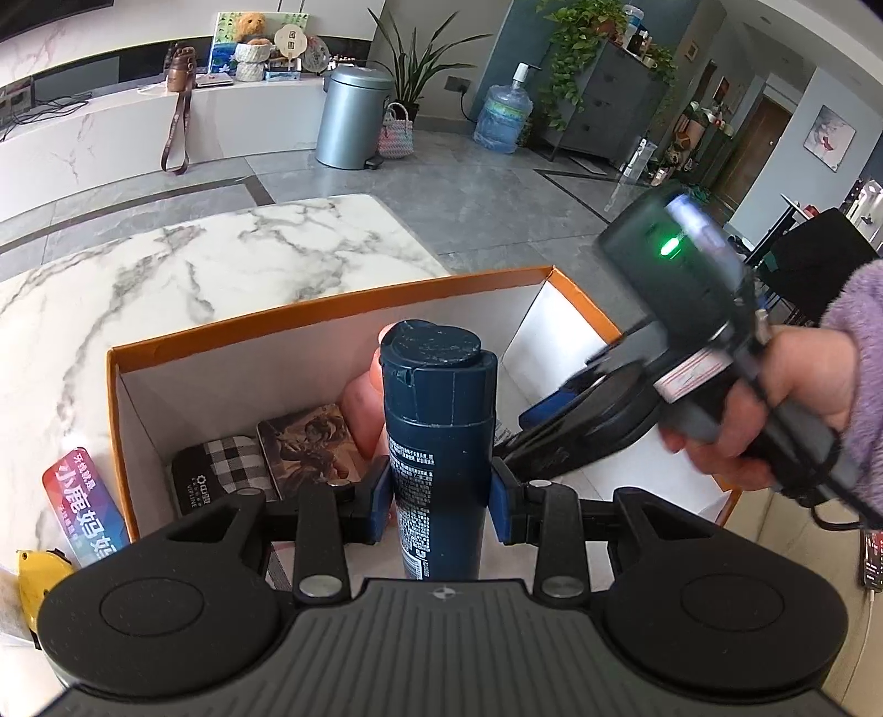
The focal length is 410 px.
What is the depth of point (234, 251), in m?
0.375
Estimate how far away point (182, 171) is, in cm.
116.6
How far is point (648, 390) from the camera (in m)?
0.150
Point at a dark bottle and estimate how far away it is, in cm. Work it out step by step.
Position in the image: (436, 442)
Edge pixels: (389, 449), (492, 452)
Apparent size = sqrt((492 - 389)**2 + (452 - 449)**2) = 103 px
Real size ~ 2.9 cm
Depth = focal length * real size / apparent size = 410 * 2.9 / 103 = 11.5 cm
